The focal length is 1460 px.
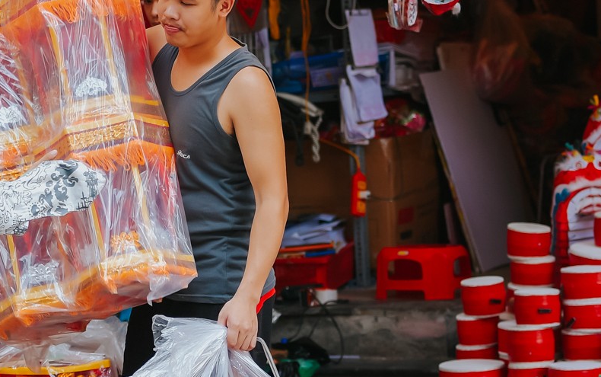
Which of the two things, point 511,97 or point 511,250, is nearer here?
point 511,250

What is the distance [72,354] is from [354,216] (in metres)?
2.77

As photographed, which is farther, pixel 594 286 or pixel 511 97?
pixel 511 97

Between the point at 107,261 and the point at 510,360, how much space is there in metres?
2.55

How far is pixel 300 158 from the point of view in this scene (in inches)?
309

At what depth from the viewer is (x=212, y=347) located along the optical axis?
3895mm

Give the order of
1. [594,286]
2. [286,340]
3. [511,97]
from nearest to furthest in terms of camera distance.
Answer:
[594,286] < [286,340] < [511,97]

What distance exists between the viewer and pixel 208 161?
4.12 meters

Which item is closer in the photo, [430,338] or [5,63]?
[5,63]

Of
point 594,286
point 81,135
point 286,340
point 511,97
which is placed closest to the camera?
point 81,135

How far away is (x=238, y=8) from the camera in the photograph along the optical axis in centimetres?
702

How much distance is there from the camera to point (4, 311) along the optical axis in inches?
159

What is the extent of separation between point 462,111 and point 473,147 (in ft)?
0.68

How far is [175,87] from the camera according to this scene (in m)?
4.19

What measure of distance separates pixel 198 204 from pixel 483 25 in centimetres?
440

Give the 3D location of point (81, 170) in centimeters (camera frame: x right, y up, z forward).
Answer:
(-57, 5, 374)

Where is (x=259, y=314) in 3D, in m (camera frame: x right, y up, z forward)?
(-0.12, -0.37, 4.24)

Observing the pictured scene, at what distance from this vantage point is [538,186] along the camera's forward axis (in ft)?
27.8

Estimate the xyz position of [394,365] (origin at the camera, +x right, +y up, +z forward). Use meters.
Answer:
(0.44, -0.84, 6.96)

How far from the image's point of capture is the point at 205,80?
4102 millimetres

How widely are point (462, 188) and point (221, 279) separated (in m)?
3.93

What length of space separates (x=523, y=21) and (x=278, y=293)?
2.33 meters

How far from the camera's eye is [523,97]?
850cm
